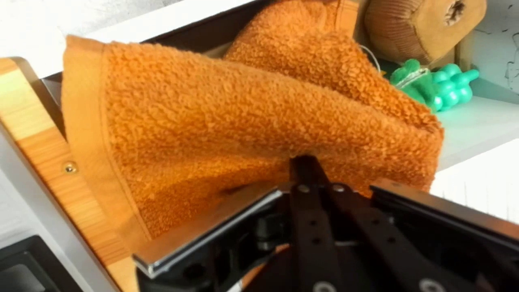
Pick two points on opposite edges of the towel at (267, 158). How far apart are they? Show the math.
Physical size ~ 16.4 cm
Endpoints: (68, 139), (433, 175)
Size in pixels = sqrt((433 - 68)**2 + (175 - 139)**2) = 367 px
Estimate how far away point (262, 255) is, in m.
0.12
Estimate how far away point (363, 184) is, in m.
0.15
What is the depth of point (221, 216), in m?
0.10
